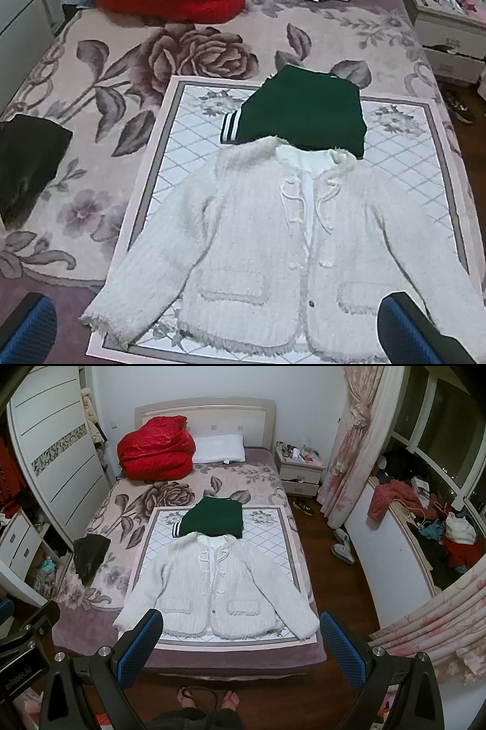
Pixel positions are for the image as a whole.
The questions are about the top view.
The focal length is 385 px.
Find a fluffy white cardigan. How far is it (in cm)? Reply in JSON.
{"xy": [280, 253], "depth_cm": 88.7}
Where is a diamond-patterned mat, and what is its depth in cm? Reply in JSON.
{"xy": [176, 145], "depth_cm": 108.0}
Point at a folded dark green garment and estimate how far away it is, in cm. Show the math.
Location: (302, 113)
Endpoints: (244, 102), (362, 116)
Size in the image = √((362 − 244)² + (116 − 102)²) = 119 px
True size ≈ 34.7 cm
Depth = focal length × true size ÷ size in the image = 385 × 34.7 ÷ 119 = 112.3 cm
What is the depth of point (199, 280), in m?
0.84
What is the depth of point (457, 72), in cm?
188.6
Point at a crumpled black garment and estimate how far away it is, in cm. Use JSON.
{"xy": [24, 164], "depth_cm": 96.1}
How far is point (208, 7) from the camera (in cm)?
139.3
